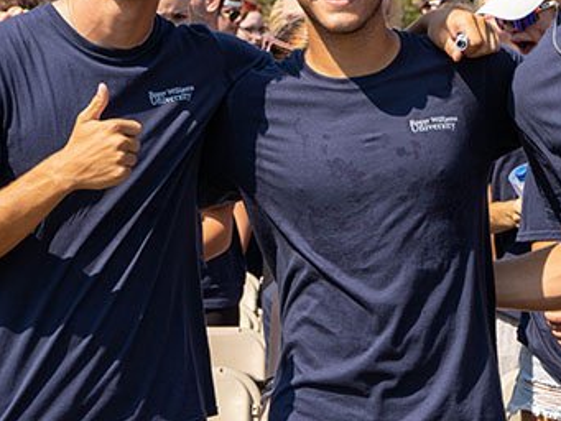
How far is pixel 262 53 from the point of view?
3.96 meters

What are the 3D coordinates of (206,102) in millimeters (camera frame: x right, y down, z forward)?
(-162, -236, 3745)

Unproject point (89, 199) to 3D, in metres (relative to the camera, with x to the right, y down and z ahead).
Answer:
(-0.40, -0.02, 3.62)

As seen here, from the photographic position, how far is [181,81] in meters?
3.74

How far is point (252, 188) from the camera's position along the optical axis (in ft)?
12.2

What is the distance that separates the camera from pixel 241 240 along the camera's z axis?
7176 millimetres

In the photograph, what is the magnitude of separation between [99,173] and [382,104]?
0.65 metres

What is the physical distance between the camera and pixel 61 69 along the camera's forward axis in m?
3.64

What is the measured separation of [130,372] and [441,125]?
841mm

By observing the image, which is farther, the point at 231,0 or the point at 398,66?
the point at 231,0

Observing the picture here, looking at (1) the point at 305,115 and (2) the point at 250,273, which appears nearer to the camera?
(1) the point at 305,115

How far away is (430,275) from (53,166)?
2.67 ft

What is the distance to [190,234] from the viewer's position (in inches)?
149

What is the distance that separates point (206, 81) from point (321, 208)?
1.34 ft

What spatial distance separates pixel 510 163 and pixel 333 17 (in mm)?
2391

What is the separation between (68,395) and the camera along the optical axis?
359 cm

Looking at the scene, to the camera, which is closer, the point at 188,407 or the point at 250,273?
the point at 188,407

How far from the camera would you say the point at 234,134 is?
3746 mm

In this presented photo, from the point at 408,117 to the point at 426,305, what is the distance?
401mm

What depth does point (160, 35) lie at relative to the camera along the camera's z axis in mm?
3773

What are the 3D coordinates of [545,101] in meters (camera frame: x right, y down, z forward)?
(0.55, -0.23, 3.49)
